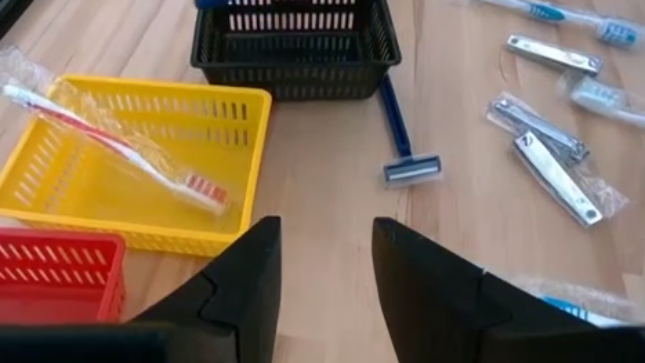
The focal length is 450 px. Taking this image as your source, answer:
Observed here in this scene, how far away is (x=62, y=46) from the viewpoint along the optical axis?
391 mm

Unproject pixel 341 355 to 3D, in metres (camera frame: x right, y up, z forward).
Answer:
(0.011, -0.102, 0.267)

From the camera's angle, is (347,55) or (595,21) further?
(595,21)

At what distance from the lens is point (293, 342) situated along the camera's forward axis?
0.268 metres

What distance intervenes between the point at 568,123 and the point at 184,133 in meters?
0.311

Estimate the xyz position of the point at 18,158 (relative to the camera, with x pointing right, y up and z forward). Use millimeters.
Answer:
(-186, 14, 258)

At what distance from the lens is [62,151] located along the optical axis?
0.969 feet

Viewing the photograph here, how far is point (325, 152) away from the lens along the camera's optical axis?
34.6 cm

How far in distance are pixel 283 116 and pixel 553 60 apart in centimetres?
25.0

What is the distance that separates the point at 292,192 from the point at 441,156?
0.120 metres

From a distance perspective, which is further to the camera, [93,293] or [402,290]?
[93,293]

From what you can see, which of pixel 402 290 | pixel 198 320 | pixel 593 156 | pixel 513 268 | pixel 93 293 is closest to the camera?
pixel 198 320

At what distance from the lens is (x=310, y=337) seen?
0.271 meters

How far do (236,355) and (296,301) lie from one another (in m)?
0.226

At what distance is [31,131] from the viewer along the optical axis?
26.7 cm

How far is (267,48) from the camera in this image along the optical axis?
40.6cm

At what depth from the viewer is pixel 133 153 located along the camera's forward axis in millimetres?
287

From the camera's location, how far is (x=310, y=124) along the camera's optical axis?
0.360 m

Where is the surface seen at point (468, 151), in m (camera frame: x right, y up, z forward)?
(0.113, 0.024, 0.357)

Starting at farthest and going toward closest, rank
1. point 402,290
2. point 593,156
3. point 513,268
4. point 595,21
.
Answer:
point 595,21 > point 593,156 > point 513,268 > point 402,290

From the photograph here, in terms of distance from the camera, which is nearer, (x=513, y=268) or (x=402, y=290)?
(x=402, y=290)

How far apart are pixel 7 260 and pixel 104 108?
119 millimetres

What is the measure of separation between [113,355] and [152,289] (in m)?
0.266
